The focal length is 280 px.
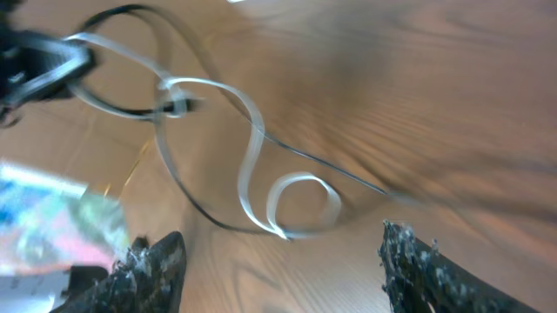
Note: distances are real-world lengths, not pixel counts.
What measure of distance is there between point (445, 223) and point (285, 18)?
0.567m

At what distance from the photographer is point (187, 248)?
1.868 feet

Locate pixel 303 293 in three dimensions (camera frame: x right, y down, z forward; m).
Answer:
(0.034, 0.173, 0.352)

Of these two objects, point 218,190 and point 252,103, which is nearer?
point 218,190

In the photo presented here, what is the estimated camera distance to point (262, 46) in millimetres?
691

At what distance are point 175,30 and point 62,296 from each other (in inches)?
31.47

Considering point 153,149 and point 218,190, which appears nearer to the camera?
point 218,190

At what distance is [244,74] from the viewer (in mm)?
700

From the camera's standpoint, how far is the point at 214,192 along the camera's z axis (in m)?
0.580

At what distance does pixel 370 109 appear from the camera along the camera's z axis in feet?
1.290

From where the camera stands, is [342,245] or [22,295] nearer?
[342,245]

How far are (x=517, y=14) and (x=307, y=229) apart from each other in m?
0.347

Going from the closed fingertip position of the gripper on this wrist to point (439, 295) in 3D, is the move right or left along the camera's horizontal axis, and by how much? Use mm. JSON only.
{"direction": "right", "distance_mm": 40}

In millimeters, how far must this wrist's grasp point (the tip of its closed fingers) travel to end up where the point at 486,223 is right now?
250

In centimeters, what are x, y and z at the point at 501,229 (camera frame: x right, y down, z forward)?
(19.8, 6.6, 24.4)

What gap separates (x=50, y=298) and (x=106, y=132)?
61.1cm

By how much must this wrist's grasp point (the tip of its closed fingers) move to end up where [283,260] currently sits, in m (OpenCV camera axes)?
(0.011, 0.112, 0.298)

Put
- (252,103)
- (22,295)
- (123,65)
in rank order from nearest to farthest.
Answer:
1. (22,295)
2. (252,103)
3. (123,65)

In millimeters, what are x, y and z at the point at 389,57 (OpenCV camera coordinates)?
(164, -140, 405)

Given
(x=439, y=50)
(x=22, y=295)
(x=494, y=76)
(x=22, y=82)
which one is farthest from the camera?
(x=22, y=295)

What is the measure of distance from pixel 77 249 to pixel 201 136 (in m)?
0.704

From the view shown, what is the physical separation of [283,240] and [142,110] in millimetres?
772

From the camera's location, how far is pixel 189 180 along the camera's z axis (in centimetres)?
67.6

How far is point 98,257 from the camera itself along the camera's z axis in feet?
3.451

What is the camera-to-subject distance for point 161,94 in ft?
3.188

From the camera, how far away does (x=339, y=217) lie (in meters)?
0.358

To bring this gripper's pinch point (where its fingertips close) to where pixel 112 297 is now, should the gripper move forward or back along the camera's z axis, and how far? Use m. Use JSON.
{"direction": "back", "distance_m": 0.033}
